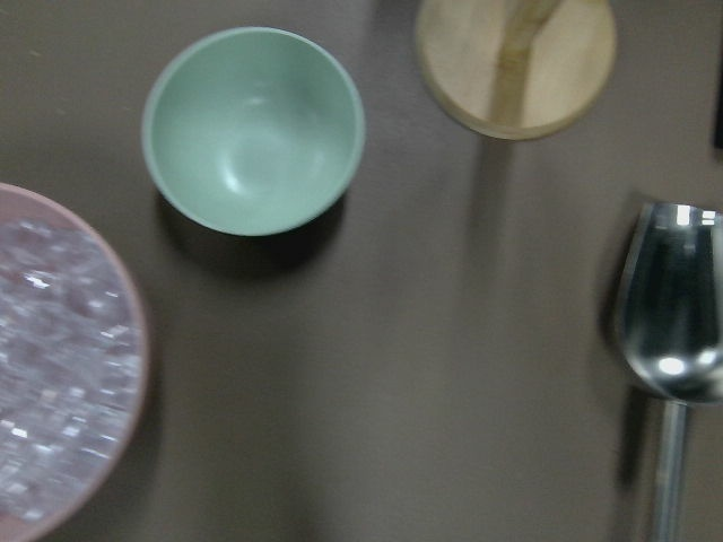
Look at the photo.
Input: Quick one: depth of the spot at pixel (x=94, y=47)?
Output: About 38.4 cm from the camera.
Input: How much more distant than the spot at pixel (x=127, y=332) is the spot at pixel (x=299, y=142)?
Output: My estimate is 7.0 cm.
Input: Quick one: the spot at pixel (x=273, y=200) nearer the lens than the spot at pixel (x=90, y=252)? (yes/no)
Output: No.
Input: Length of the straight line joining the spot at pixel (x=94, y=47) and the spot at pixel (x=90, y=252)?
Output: ~18.3 cm
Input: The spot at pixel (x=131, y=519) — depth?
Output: Looks like 35.3 cm.
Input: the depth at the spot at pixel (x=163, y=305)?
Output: 36.8 cm or so.
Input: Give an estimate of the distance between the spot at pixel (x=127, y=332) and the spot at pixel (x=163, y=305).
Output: The distance is about 6.3 cm.
